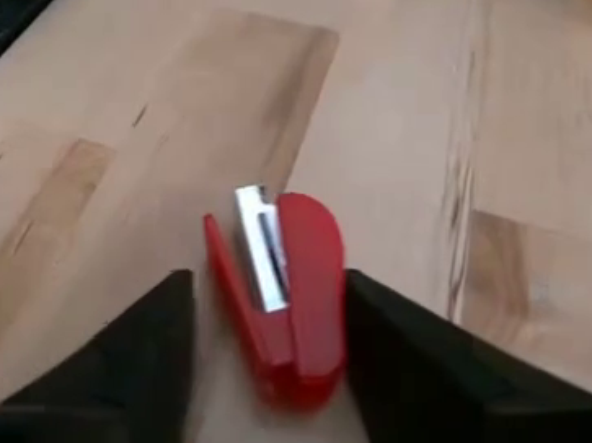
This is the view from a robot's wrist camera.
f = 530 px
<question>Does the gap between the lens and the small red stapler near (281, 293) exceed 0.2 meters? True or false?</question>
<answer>False.</answer>
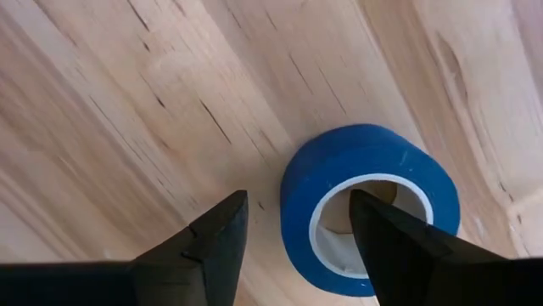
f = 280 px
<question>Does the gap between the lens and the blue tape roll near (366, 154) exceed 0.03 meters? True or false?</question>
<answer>True.</answer>
